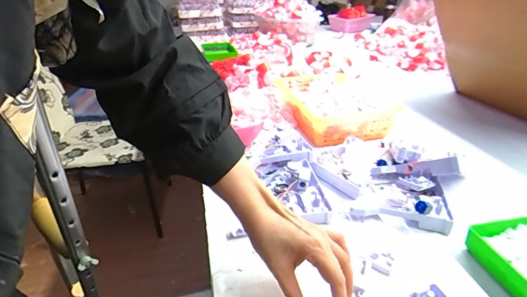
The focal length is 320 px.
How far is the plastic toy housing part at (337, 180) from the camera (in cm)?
57.9
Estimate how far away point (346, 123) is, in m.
0.830
